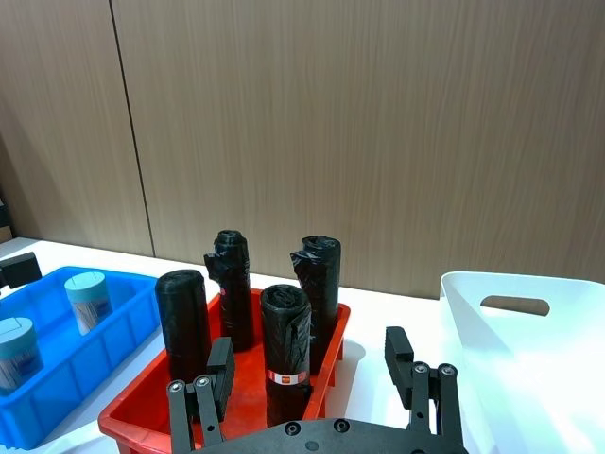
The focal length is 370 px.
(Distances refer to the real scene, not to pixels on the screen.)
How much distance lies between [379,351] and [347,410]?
0.109 meters

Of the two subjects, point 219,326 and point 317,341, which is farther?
point 219,326

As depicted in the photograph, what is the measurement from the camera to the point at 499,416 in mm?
393

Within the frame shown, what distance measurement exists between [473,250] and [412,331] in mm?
155

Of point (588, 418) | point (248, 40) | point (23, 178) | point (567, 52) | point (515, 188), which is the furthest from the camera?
point (23, 178)

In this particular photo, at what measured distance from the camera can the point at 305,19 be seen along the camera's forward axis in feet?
1.706

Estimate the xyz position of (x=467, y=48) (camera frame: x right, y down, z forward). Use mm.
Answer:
(213, -229, 472)

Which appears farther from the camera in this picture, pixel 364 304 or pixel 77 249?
pixel 77 249

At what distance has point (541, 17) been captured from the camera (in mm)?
437

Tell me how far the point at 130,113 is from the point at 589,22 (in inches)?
26.76

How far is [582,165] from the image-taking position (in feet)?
1.565

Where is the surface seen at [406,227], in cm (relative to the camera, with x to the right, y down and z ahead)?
(16.4, 0.0, 58.1)

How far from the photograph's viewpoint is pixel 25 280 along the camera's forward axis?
0.234m

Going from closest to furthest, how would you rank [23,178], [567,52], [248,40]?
[567,52], [248,40], [23,178]

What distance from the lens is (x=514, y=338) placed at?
1.522ft

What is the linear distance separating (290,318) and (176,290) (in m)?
0.113

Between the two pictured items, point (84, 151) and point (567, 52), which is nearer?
point (567, 52)

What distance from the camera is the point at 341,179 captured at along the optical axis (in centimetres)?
58.6

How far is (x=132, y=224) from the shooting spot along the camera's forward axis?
29.64 inches

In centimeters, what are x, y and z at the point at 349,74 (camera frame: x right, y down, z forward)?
(6.9, -21.8, 52.8)

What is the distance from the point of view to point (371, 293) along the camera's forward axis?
632 mm

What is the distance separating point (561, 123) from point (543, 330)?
261mm

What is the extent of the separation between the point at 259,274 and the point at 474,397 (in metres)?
0.478
